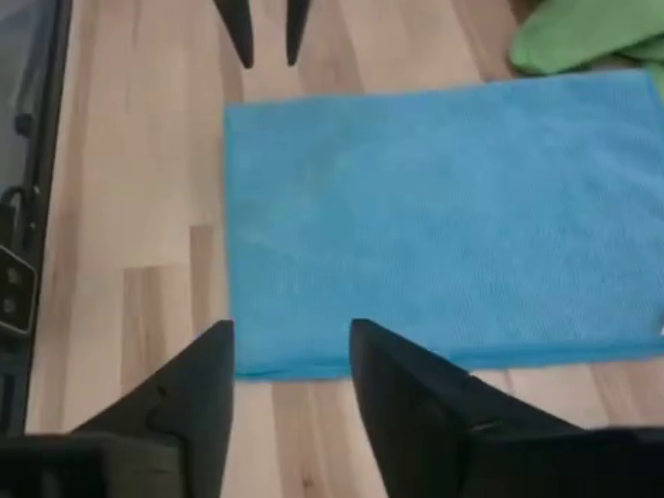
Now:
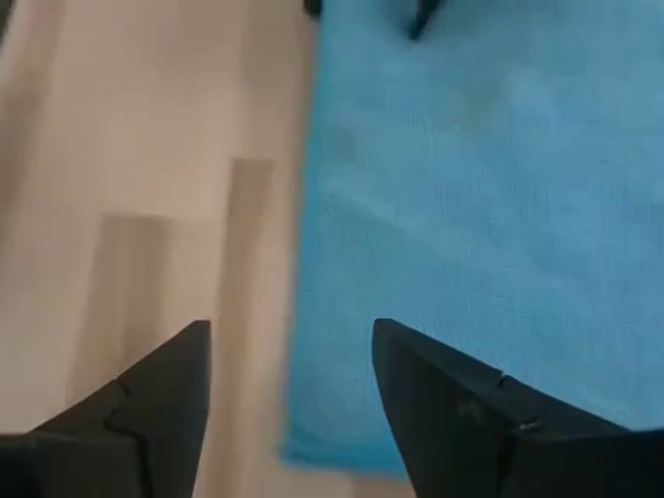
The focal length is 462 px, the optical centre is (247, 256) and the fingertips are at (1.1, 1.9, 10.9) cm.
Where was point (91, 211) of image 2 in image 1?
[116, 268]
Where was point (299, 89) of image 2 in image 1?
[219, 181]
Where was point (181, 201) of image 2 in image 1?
[164, 255]
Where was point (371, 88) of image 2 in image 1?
[259, 175]
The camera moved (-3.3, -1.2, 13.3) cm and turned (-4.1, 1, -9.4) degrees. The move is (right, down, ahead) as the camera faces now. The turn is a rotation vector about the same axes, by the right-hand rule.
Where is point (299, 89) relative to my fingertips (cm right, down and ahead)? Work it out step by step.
In image 1: (219, 181)
Lens distortion: small
Without the rotation = (219, 181) rotated by (4.1, -1, 9.4) degrees = (226, 142)
Disparity in x = 226 − 299 = -73 px
Pixels from centre = 226 − 247 = -21 px
Depth = (focal length × move right − pixels from centre × move ahead) ÷ disparity = (462 × (-3.3) − (-21) × 13.3) ÷ (-73) = (-1524.6 − (-279.3)) ÷ (-73) = -1245.3 ÷ (-73) = 17.1 cm
Right of the camera = (x − centre x) × depth ÷ focal length = (299 − 247) × 17.1 ÷ 462 = 1.9 cm
Down from the camera = (y − centre y) × depth ÷ focal length = (89 − 256) × 17.1 ÷ 462 = -6.2 cm
From the fingertips = (right, down, depth) − fingertips = (1.9, -6.2, 17.1) − (1.1, 1.9, 10.9) = (0.8, -8.1, 6.2) cm
If I closed now, would that point be between the fingertips? no
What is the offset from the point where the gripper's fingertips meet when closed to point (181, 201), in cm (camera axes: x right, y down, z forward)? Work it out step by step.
In image 1: (164, 255)
Lens distortion: small
Without the rotation = (164, 255) rotated by (4.1, -1, 9.4) degrees = (159, 208)
Disparity in x = 159 − 181 = -22 px
Pixels from centre = 159 − 247 = -88 px
Depth = (focal length × move right − pixels from centre × move ahead) ÷ disparity = (462 × (-3.3) − (-88) × 13.3) ÷ (-22) = (-1524.6 − (-1170.4)) ÷ (-22) = -354.2 ÷ (-22) = 16.1 cm
Right of the camera = (x − centre x) × depth ÷ focal length = (181 − 247) × 16.1 ÷ 462 = -2.3 cm
Down from the camera = (y − centre y) × depth ÷ focal length = (201 − 256) × 16.1 ÷ 462 = -1.9 cm
From the fingertips = (right, down, depth) − fingertips = (-2.3, -1.9, 16.1) − (1.1, 1.9, 10.9) = (-3.4, -3.8, 5.2) cm
If I closed now, would that point be between the fingertips? no
